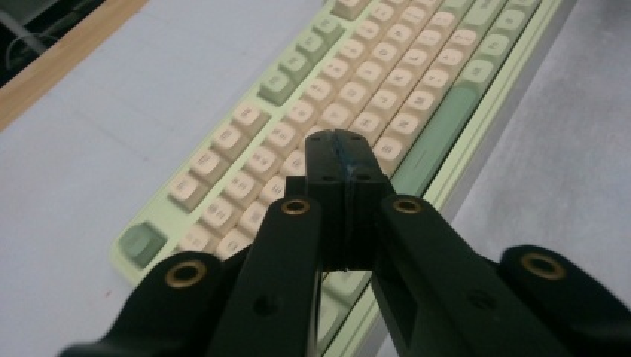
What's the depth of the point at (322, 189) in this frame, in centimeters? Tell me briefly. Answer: 8.4 centimeters, roughly.
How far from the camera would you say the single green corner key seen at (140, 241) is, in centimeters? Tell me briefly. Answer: 17.0 centimeters.
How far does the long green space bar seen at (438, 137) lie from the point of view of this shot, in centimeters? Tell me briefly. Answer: Looks like 17.9 centimeters.
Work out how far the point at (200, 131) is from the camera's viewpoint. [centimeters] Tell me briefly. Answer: 24.7 centimeters.
